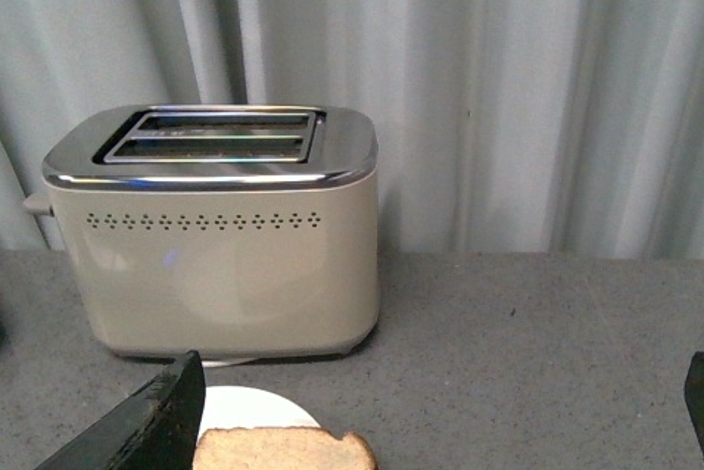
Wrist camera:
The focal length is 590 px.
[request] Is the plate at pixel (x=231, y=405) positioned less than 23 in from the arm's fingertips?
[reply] yes
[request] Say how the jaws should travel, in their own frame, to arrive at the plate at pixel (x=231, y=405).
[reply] left by 5.0 in, then down by 10.6 in, then forward by 9.8 in
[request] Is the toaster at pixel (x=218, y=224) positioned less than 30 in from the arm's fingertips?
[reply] yes
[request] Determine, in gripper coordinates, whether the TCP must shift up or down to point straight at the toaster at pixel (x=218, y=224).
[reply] down
